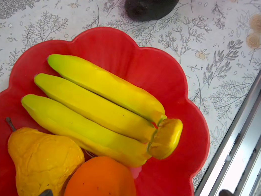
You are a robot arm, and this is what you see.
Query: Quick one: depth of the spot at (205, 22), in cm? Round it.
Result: 30 centimeters
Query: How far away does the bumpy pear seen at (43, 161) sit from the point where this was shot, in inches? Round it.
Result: 7 inches
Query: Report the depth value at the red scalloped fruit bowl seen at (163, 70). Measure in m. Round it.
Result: 0.22 meters
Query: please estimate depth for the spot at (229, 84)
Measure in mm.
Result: 267 millimeters
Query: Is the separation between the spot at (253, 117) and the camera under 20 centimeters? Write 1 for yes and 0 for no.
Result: 0
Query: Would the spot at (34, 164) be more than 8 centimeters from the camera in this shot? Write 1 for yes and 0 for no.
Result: 1
